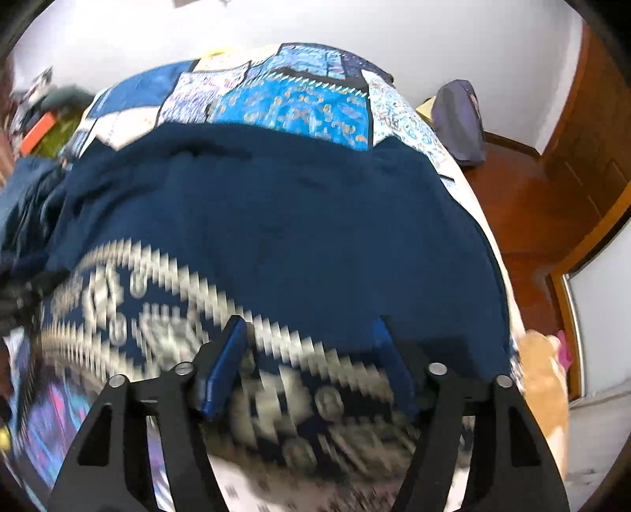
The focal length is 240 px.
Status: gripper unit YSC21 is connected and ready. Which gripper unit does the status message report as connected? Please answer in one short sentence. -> The connected gripper unit is YSC21.
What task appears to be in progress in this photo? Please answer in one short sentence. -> A gripper appears to be handling or folding a garment on a bed.
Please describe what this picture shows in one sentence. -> A dark blue cloth item with a pale decorative pattern lies on a patchwork-patterned bed cover, with black gripper jaws in the foreground and a wooden door in the background.
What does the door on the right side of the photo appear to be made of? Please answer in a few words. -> Brown wood, by appearance.
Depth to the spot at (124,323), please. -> 10 cm.
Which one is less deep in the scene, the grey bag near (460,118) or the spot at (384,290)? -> The spot at (384,290).
